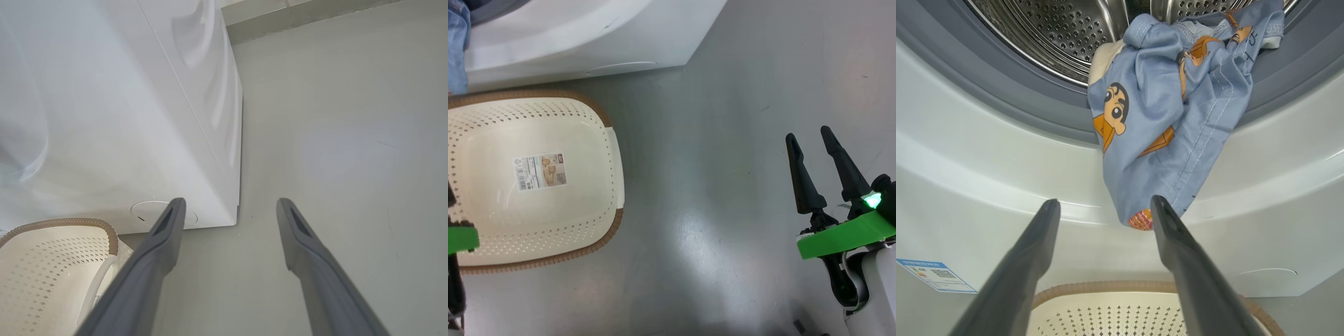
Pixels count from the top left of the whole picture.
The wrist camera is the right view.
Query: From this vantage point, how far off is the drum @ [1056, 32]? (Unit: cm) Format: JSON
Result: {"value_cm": 46.0}
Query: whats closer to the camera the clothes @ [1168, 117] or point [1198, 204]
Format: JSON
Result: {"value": "clothes @ [1168, 117]"}
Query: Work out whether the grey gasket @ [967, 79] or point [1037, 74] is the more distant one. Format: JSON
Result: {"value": "point [1037, 74]"}
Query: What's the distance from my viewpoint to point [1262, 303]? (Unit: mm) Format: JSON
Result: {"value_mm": 379}
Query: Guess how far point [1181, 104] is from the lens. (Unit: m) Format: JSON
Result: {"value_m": 0.149}
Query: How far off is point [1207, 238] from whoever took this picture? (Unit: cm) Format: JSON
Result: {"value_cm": 23.9}
